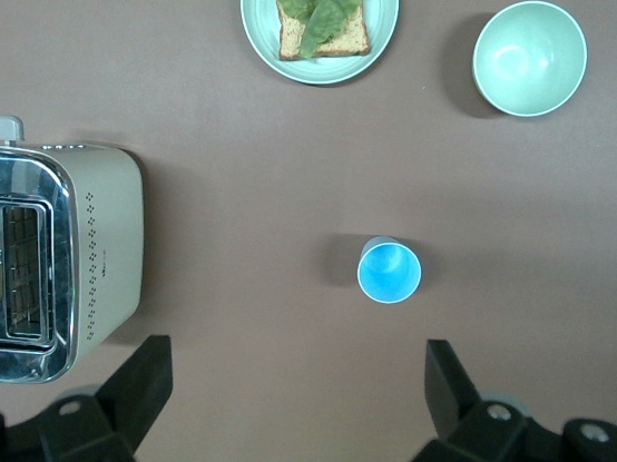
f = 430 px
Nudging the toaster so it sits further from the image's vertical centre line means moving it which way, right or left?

left

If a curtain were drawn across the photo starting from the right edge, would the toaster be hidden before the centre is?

no

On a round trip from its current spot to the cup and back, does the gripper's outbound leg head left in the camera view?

no

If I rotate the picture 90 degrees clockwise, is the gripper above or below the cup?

above

